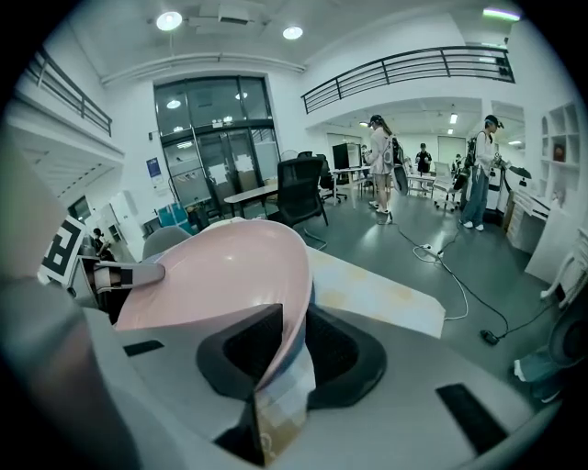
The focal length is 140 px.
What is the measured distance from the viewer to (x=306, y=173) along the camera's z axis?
1127 mm

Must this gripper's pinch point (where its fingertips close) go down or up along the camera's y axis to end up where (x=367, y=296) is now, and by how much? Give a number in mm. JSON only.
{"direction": "down", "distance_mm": 27}

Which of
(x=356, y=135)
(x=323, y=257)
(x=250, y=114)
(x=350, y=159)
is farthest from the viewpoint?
(x=356, y=135)

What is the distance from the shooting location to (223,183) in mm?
3647

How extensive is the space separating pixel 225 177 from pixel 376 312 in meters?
4.495

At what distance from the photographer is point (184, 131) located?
2.540 meters

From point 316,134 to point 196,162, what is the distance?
436.7 centimetres

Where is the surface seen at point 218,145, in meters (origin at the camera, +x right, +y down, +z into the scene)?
(-2.210, -2.604, 3.241)

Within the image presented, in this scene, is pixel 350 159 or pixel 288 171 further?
pixel 350 159

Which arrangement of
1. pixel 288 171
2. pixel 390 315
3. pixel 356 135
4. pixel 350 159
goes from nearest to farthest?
pixel 390 315 < pixel 288 171 < pixel 350 159 < pixel 356 135

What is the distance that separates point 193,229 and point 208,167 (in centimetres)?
181.8

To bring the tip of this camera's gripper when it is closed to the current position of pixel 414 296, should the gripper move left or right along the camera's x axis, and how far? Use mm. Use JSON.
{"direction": "right", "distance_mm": 167}

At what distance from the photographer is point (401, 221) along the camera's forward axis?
1801mm

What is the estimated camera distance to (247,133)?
3.616m

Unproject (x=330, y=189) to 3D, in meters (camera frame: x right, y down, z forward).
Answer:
(0.799, -1.103, 3.097)

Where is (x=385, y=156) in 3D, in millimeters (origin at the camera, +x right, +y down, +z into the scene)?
(1285, -1157, 1636)

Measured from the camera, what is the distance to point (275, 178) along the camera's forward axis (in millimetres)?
4448

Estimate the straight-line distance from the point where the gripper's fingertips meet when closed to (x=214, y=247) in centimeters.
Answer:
11.7

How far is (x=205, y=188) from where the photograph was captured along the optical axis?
337.5 centimetres

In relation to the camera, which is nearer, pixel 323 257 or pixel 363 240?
pixel 323 257

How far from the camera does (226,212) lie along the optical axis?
3914mm

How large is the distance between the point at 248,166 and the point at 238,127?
4.158 ft

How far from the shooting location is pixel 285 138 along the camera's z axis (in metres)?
4.082

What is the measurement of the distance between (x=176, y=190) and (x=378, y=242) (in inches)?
177.84

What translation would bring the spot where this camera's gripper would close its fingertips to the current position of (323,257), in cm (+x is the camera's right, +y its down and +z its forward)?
(5.9, -1.4, 14.8)

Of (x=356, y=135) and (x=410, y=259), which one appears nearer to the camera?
(x=410, y=259)

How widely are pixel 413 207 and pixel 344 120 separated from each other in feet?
12.348
